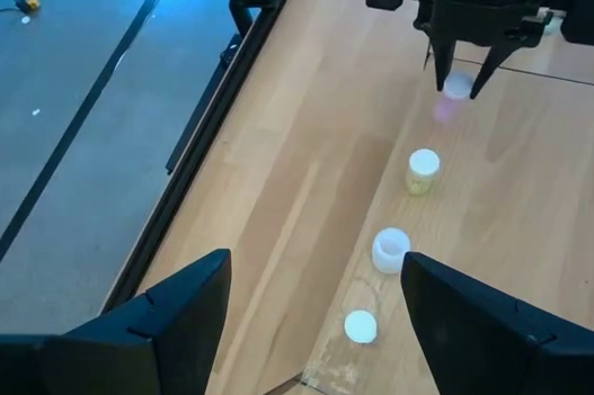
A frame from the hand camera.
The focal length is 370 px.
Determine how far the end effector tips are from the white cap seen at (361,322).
The fingertips are 21.6 cm from the white cap seen at (361,322).
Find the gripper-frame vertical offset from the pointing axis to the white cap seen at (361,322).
The up/down offset of the white cap seen at (361,322) from the tool axis, in the gripper's frame, is 14.0 cm down.
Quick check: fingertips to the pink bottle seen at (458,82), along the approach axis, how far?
Around 26.9 cm to go.
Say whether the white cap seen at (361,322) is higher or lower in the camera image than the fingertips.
The white cap seen at (361,322) is lower in the camera image.
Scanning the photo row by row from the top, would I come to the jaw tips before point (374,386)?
Yes.
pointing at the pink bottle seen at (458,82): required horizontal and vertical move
That's 15.4 cm right and 4.8 cm up.
